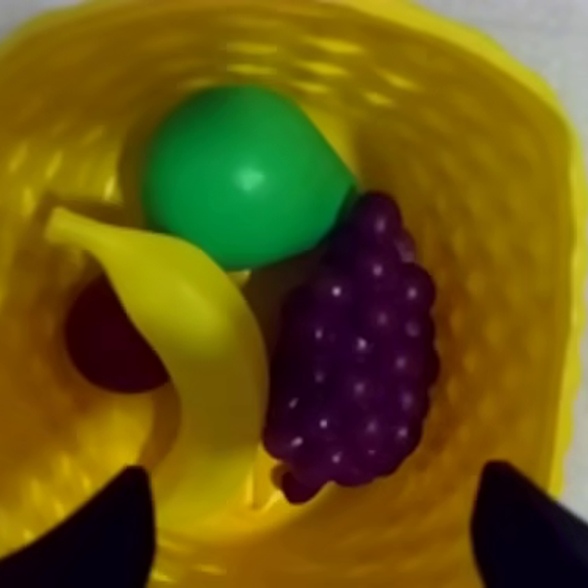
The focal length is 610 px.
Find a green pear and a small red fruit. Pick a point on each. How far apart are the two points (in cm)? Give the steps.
Green pear: pixel (236, 171), depth: about 19.2 cm
Small red fruit: pixel (105, 337), depth: about 21.9 cm
Offset across the image: about 7.6 cm
Depth offset = 21.9 - 19.2 = 2.7 cm
Total distance = sqrt(offset across the image^2 + depth offset^2) = sqrt(7.6^2 + 2.7^2) = 8.1 cm
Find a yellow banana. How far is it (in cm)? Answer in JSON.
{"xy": [193, 337], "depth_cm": 20.0}
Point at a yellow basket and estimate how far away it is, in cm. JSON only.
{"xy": [513, 139], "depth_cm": 16.6}
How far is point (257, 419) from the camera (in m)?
0.223
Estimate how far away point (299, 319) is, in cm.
21.9
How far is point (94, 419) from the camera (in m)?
0.231
